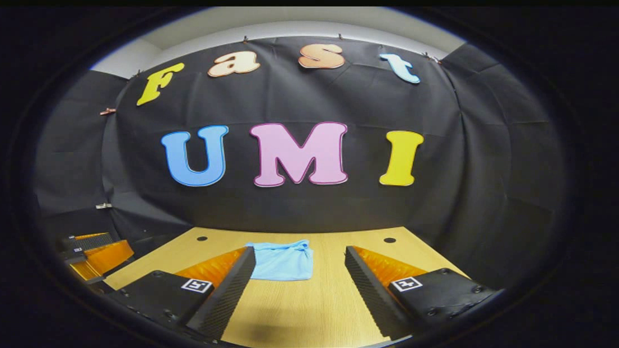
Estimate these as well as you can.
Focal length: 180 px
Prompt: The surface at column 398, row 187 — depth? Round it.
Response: 0.78 m

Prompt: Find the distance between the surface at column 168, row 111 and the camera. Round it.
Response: 0.56 m

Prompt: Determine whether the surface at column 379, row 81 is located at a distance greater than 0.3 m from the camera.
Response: yes

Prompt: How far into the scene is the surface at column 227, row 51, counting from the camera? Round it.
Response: 0.61 m

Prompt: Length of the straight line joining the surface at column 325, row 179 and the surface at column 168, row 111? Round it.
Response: 0.80 m

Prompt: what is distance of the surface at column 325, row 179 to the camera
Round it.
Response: 0.75 m

